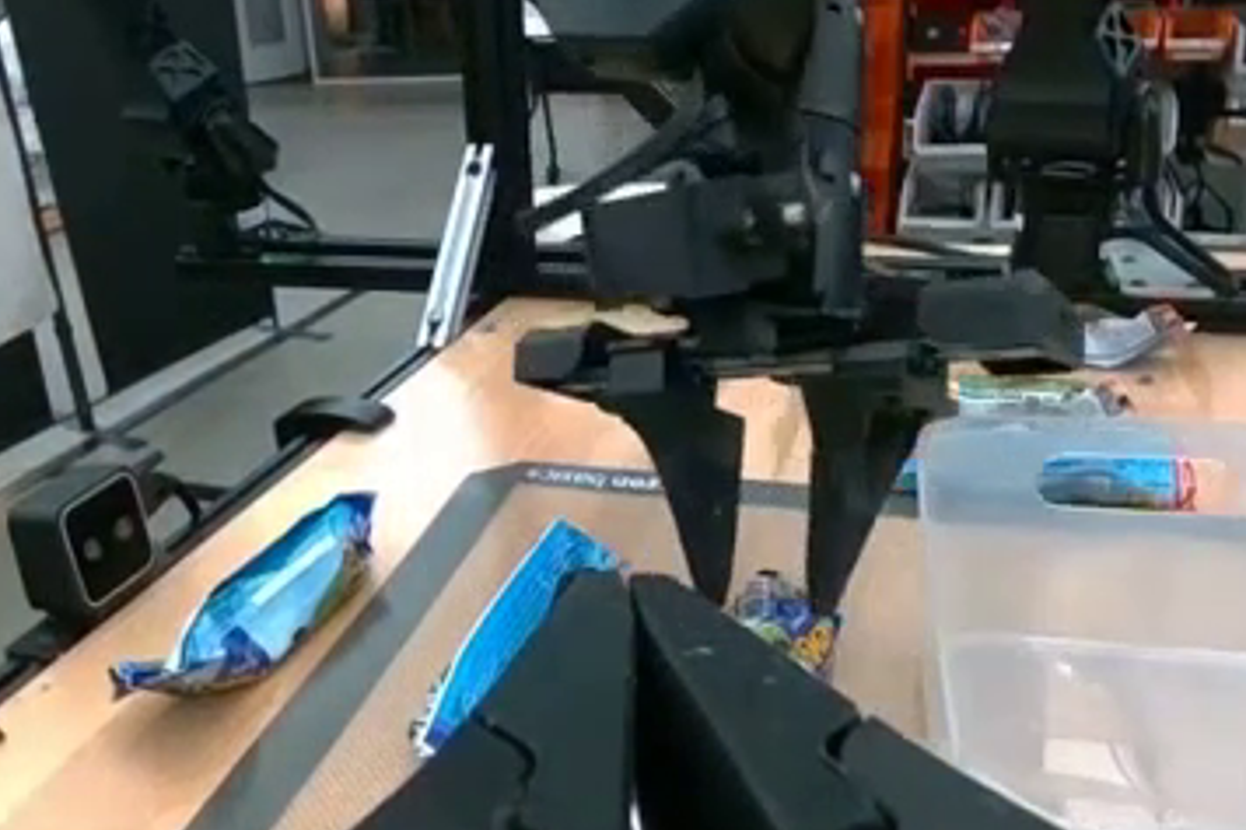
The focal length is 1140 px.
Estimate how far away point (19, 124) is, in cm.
262.3
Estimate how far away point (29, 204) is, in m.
2.654
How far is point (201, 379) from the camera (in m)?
3.396
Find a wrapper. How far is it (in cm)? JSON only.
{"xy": [267, 607], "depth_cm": 40.4}
